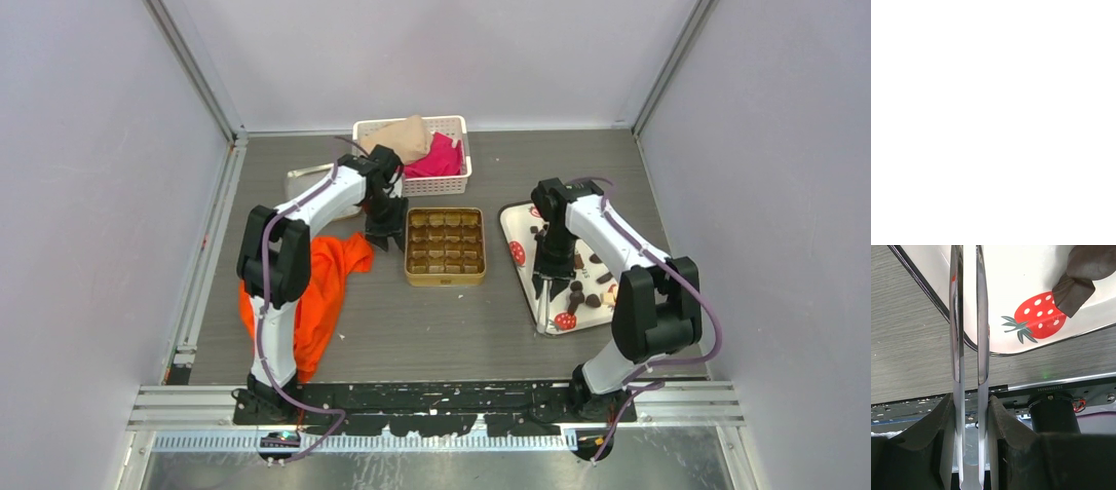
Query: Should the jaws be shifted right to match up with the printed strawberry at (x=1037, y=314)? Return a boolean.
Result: True
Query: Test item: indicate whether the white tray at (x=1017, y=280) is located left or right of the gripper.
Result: Right
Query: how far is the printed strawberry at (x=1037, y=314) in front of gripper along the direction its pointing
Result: Approximately 8.4 cm
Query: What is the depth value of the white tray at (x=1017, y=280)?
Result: Approximately 17.1 cm
